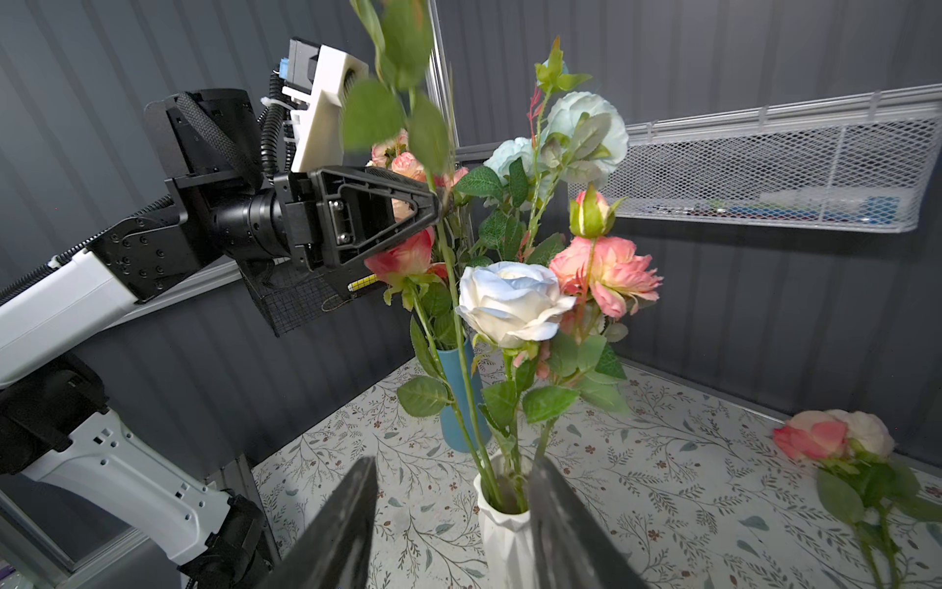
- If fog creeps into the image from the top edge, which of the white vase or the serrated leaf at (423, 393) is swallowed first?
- the serrated leaf
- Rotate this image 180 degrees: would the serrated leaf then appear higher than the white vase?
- no
